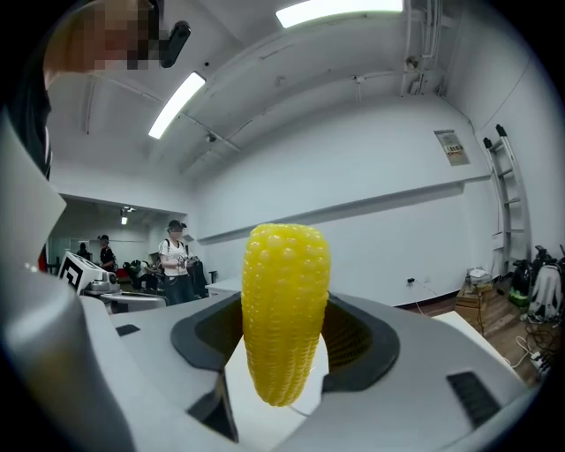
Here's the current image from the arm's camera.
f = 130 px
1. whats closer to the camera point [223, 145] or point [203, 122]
point [203, 122]
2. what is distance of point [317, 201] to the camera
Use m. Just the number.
1.72
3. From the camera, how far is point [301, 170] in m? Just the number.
1.83
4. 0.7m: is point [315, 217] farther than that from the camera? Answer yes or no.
yes
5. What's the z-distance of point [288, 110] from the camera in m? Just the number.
1.72
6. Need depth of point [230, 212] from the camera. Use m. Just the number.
2.40
